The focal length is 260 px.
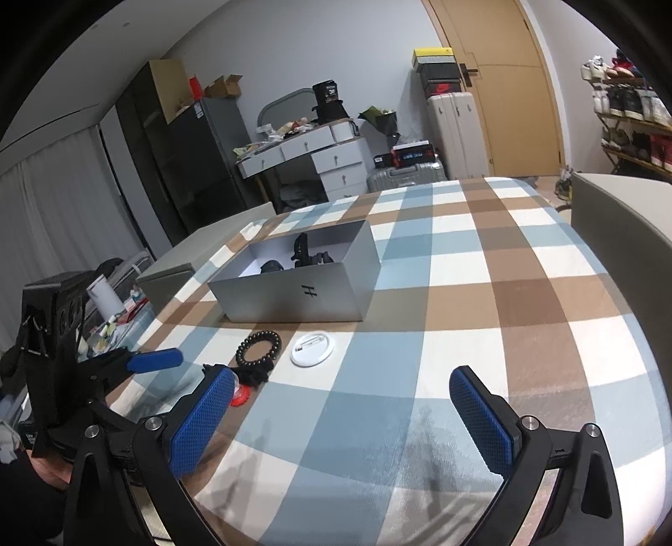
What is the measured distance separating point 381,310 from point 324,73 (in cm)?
223.5

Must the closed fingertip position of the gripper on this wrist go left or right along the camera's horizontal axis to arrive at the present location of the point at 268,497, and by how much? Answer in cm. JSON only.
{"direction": "left", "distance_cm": 4.9}

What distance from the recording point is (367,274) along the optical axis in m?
0.261

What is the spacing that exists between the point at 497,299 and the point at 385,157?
4.982 ft

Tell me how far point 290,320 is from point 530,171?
240.6cm

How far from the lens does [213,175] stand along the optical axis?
1.821 m

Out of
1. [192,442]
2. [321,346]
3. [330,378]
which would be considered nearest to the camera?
[192,442]

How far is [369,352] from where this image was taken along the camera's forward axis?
0.679 feet

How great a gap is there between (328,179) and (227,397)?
183.4 cm

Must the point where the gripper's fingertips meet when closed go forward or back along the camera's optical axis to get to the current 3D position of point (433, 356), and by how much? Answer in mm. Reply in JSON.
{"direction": "forward", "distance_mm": 53}

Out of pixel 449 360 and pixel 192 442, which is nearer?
pixel 192 442

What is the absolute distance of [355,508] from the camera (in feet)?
0.352

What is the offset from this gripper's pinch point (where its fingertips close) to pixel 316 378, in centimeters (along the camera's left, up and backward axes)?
(2.3, -3.4, -7.2)

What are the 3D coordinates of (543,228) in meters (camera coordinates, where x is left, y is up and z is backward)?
(-0.269, 0.085, -0.264)

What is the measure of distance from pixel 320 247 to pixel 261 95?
233.2cm

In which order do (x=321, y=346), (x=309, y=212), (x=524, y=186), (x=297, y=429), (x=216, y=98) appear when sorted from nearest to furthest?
(x=297, y=429) < (x=321, y=346) < (x=524, y=186) < (x=309, y=212) < (x=216, y=98)

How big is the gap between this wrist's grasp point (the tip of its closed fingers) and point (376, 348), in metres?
0.083

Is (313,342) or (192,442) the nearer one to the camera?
(192,442)

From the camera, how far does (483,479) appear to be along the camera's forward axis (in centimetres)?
9.7

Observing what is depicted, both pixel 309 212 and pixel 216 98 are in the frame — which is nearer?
pixel 309 212

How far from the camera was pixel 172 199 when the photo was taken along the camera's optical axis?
2.127 meters

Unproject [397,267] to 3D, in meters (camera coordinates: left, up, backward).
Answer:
(-0.064, 0.029, -0.299)

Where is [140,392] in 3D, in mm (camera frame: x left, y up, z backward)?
(269, -134, -246)

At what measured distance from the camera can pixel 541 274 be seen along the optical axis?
203 mm

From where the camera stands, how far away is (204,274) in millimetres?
506

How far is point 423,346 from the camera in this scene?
0.632 feet

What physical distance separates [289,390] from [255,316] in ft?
0.389
